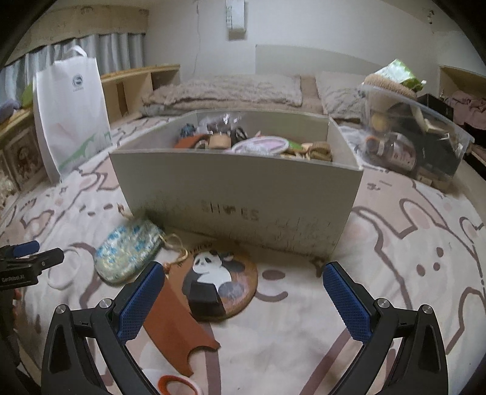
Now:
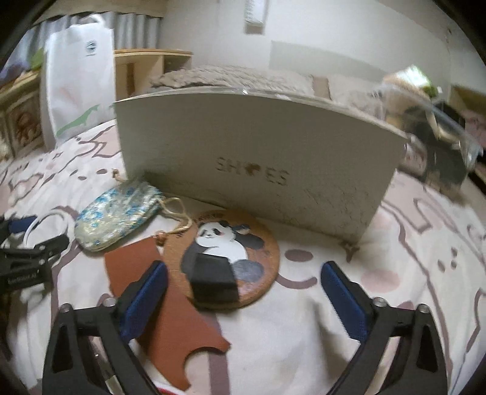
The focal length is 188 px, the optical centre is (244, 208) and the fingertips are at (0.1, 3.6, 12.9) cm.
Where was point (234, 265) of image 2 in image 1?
[221, 287]
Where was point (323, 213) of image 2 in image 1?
[294, 239]
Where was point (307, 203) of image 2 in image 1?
[278, 232]
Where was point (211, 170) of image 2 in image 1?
[198, 210]
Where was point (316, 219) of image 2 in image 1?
[288, 243]
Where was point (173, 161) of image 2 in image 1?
[168, 203]
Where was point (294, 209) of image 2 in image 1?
[268, 237]
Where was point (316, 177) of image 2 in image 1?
[282, 213]
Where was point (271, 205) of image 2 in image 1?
[249, 234]
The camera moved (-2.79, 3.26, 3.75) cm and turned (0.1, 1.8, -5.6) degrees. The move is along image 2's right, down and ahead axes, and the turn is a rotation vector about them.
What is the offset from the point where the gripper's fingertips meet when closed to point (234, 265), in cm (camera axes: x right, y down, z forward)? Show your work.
Match in image 1: (221, 287)
Lens distortion: too large to triangulate
Depth ≈ 13.5 cm
Right of the camera = (x − centre x) × depth / focal length = (234 − 244) × 13.5 / 188 = -0.7 cm
Down from the camera = (y − centre y) × depth / focal length = (265 − 208) × 13.5 / 188 = 4.1 cm
Offset = (right, down, depth) − fingertips = (-0.7, 4.1, 13.5) − (0.1, 3.6, 12.9) = (-0.8, 0.5, 0.6) cm
Between the fingers? yes
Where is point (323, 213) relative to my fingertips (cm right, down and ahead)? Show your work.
Match in image 1: (294, 239)
Lens distortion: too large to triangulate
Depth ≈ 15.6 cm
Right of the camera ≈ 7.0 cm
Down from the camera ≈ 0.4 cm
Offset = (right, down, depth) − fingertips = (7.0, 0.4, 15.6) − (0.1, 3.6, 12.9) = (6.9, -3.2, 2.7) cm
Between the fingers? no
